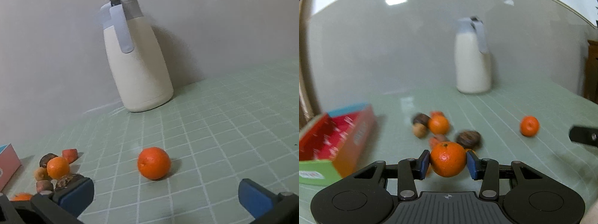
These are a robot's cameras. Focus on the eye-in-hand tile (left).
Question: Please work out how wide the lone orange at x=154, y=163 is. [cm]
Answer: around 4 centimeters

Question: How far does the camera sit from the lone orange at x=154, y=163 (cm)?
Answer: around 25 centimeters

